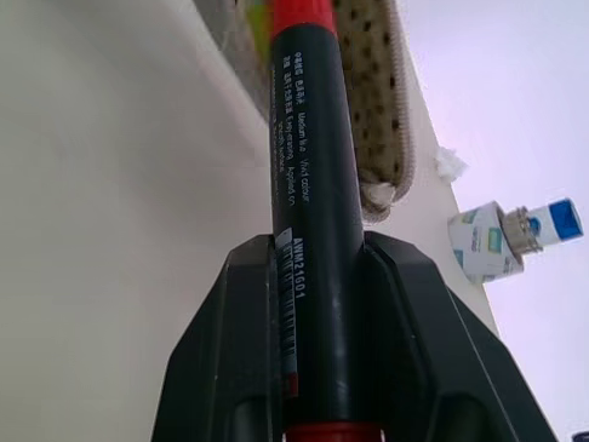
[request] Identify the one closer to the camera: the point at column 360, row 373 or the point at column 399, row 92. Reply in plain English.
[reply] That would be the point at column 360, row 373.
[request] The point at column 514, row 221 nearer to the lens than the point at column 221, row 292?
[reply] No.
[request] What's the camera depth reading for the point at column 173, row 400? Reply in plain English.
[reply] Somewhere near 59 mm.
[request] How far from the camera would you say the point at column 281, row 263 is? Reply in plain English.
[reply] It's roughly 86 mm from the lens.
